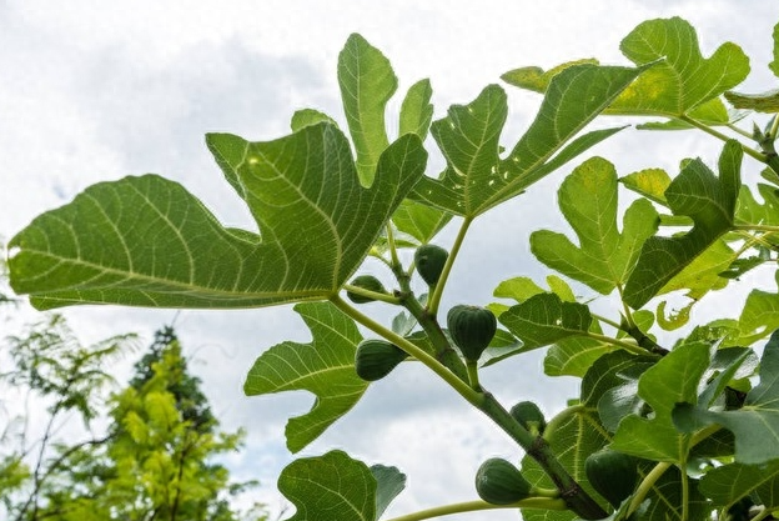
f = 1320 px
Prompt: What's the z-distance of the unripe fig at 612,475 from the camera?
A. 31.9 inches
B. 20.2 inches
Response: A.

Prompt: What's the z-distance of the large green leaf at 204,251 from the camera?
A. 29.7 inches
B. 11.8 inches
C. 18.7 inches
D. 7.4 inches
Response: A.

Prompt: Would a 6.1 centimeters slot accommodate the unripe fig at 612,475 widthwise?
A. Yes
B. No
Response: A.

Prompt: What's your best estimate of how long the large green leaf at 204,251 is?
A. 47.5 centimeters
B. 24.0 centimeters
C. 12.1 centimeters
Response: B.

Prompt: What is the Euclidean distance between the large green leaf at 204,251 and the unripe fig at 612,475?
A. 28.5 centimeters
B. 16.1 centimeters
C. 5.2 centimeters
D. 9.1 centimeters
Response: A.

